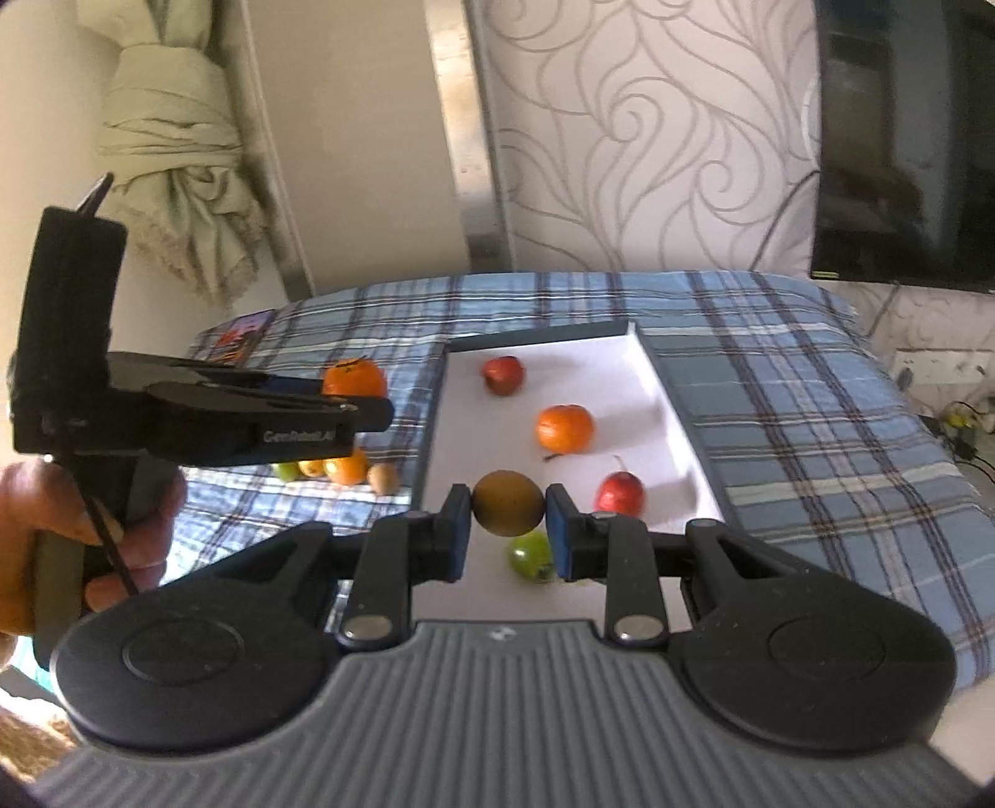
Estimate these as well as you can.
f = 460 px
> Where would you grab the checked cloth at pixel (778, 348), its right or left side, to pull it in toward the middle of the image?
Left
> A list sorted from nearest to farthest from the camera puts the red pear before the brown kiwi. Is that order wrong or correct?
Wrong
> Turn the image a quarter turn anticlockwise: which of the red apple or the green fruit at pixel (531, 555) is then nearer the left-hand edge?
The red apple
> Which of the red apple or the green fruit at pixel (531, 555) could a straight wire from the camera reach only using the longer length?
The red apple
